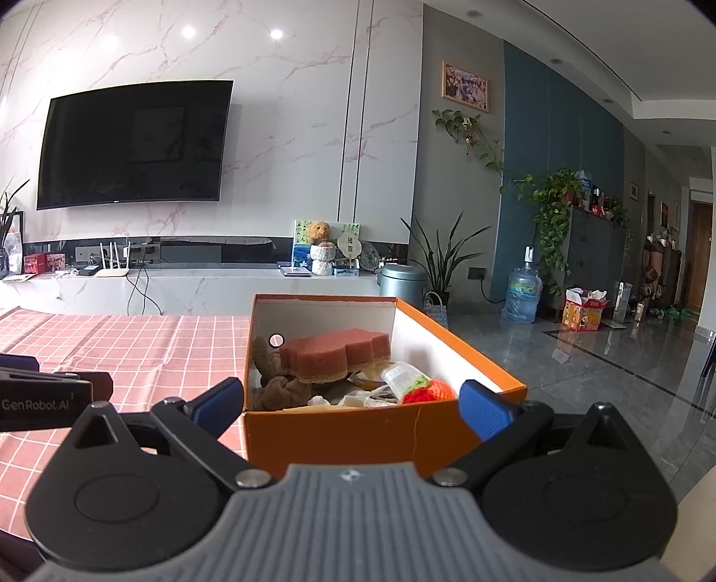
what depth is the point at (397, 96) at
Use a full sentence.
Measured from the camera, the point at (397, 96) is 1.85 meters away.
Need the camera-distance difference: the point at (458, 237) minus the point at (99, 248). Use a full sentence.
Relative to the camera, the point at (458, 237) is deeper than the point at (99, 248) by 0.71 meters.
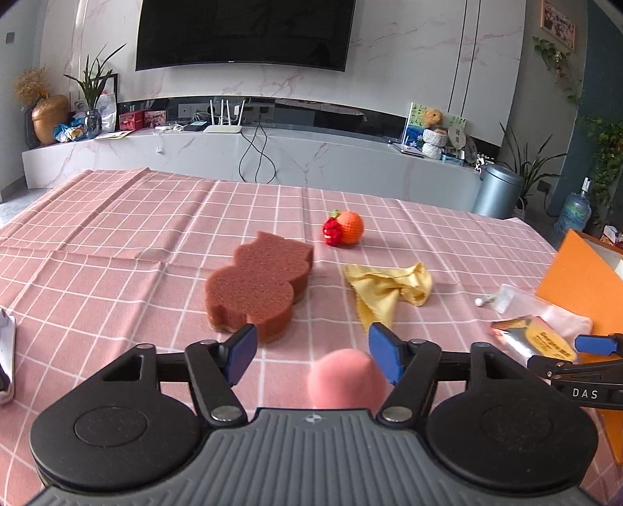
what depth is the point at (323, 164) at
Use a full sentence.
Measured from the camera, the point at (323, 164) is 1.45 meters away.
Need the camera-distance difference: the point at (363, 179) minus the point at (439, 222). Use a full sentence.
Relative to the camera, the point at (363, 179) is deeper than the point at (439, 222) by 1.01 meters.
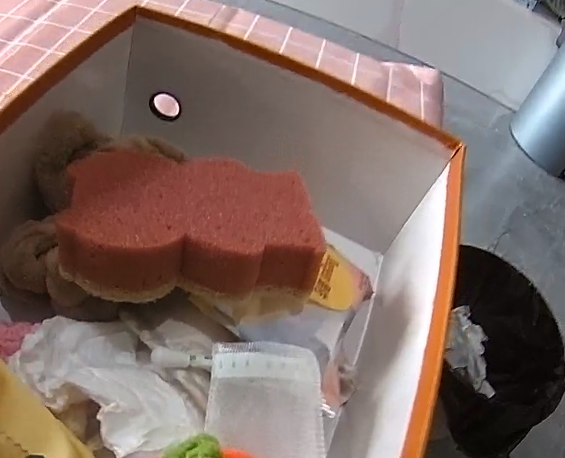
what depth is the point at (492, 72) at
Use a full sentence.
Measured from the camera, the point at (492, 72) is 1.50 meters away.
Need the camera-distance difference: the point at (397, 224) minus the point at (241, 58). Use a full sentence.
Relative to the camera, the point at (397, 224) is deeper than the point at (241, 58) by 0.05 meters.
